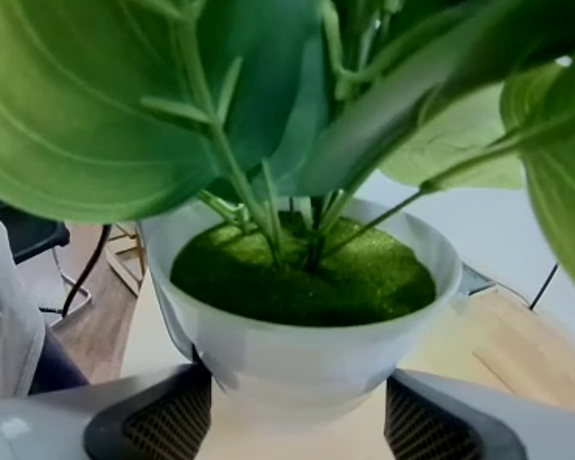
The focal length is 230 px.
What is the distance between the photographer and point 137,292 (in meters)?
1.171

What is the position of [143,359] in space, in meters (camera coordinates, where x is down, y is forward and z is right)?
(0.137, 0.211, -0.159)

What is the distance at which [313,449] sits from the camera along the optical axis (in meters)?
0.151

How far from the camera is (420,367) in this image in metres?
0.244

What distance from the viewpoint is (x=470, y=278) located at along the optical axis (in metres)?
0.351

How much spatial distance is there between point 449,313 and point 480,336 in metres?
0.056

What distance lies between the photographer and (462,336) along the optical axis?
0.837 ft

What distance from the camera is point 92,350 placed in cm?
84.2

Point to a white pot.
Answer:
(299, 314)

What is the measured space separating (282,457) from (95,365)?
1.132m

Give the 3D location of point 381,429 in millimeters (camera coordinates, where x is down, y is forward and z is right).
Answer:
(191, 169, 90)

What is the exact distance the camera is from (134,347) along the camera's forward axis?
222mm

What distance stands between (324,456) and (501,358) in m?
0.270

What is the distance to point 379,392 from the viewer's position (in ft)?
0.690
